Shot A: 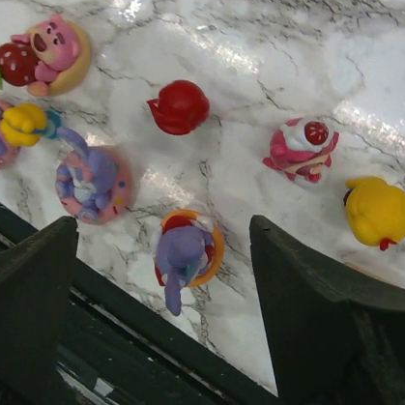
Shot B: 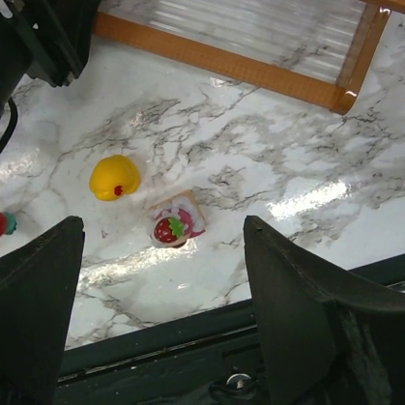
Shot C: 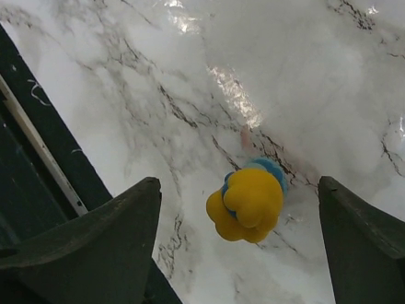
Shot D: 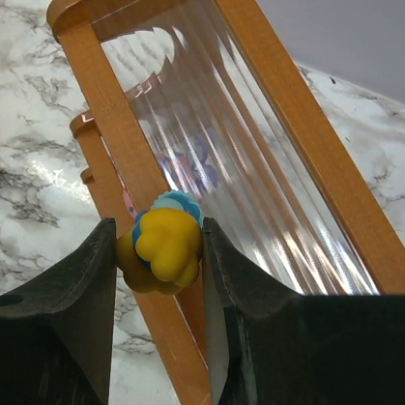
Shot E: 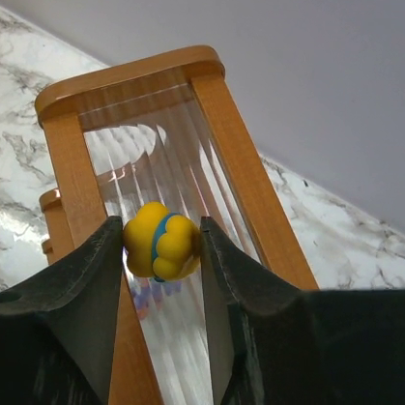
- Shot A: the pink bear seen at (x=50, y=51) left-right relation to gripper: Left.
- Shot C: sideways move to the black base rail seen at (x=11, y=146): Left by 151 millimeters.
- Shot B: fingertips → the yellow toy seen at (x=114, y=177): 185 millimeters.
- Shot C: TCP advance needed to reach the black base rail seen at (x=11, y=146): 67 millimeters.
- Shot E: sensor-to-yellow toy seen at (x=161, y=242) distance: 133 millimeters.
